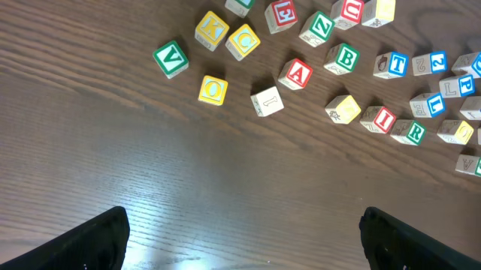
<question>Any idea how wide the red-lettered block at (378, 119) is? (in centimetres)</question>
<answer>roughly 4.1 centimetres</answer>
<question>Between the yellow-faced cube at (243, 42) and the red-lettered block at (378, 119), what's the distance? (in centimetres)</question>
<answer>roughly 22.1 centimetres</answer>
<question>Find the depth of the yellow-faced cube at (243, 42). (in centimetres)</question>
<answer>roughly 29.6 centimetres</answer>
